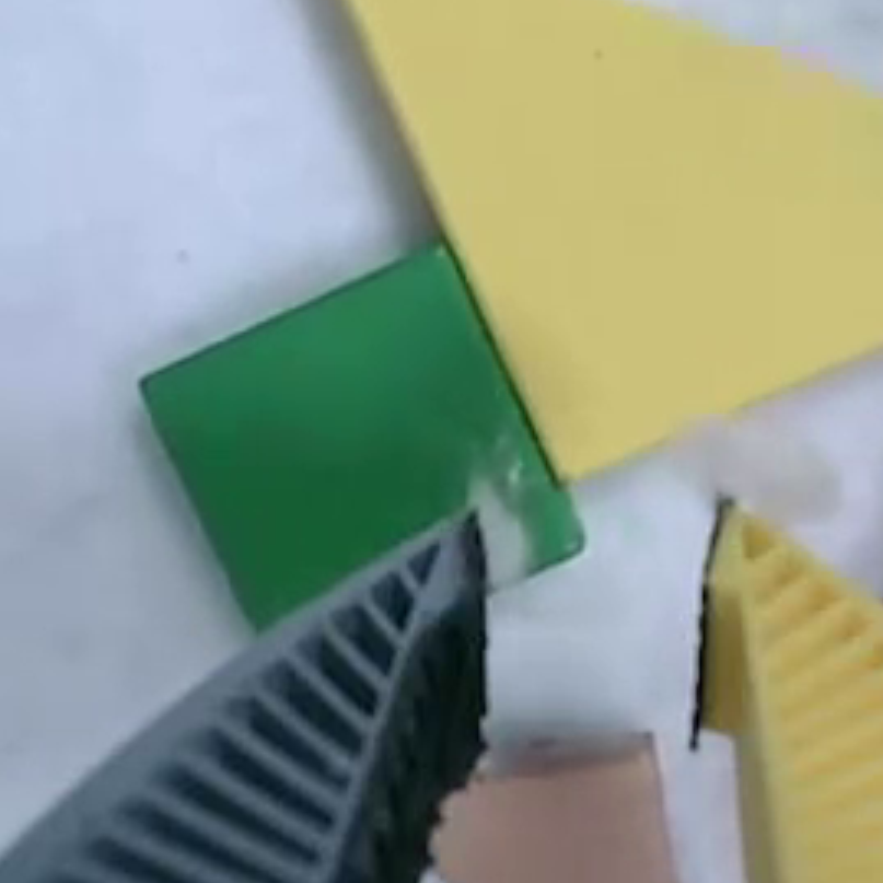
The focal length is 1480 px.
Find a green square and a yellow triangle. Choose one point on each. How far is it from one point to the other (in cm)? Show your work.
Green square: pixel (326, 425), depth: about 15.6 cm
Yellow triangle: pixel (671, 211), depth: about 15.6 cm
Gap in the image plane: about 4.3 cm
Depth gap = 15.6 - 15.6 = 0.0 cm
Straight-line distance = sqrt(gap in the image plane^2 + depth gap^2) = sqrt(4.3^2 + 0.0^2) = 4.3 cm
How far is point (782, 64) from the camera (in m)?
0.16
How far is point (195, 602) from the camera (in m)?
0.16
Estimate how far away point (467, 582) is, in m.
0.12
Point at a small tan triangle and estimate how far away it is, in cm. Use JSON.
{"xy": [572, 868], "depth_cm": 16.3}
